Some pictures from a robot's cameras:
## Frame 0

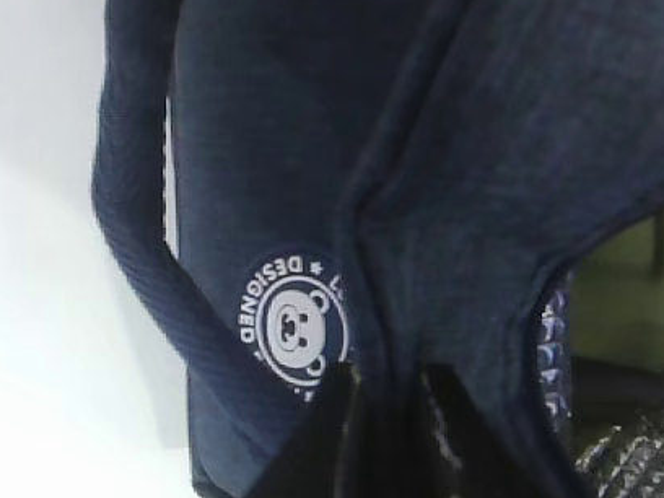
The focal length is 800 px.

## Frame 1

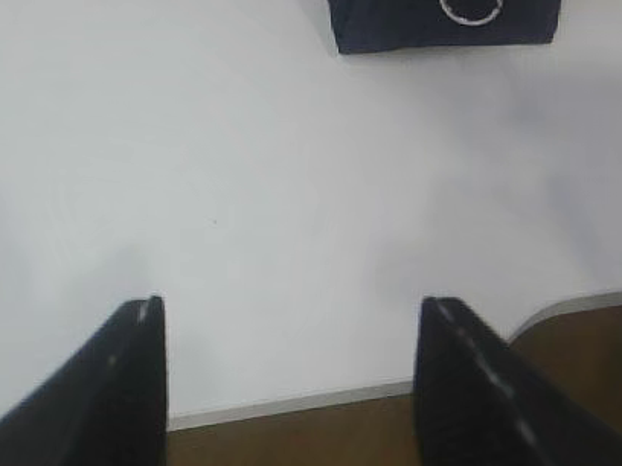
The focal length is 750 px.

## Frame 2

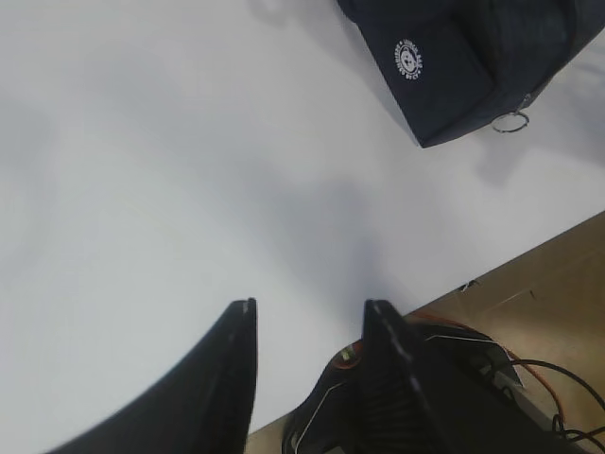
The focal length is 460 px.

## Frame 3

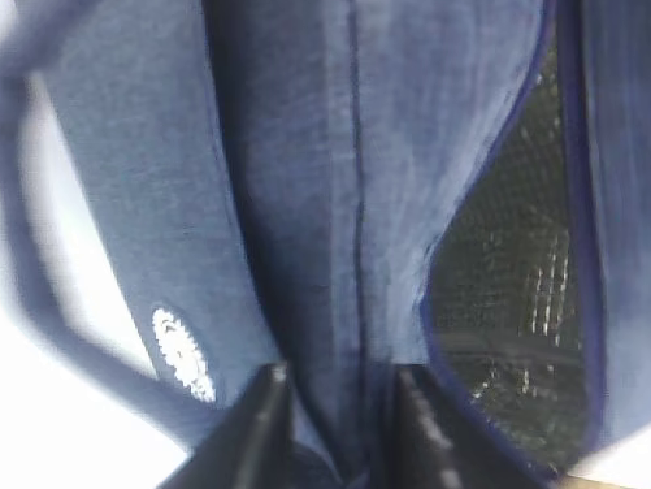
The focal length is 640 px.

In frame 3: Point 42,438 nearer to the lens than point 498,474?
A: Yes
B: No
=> B
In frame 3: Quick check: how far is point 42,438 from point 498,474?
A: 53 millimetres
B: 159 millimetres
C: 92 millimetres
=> B
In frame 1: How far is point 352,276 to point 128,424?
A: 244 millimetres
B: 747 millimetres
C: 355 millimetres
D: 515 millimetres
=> A
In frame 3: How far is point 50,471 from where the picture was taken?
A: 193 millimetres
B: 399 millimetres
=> A
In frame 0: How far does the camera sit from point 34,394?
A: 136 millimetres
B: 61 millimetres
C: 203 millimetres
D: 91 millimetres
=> C
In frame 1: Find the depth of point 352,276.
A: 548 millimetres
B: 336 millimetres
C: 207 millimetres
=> B
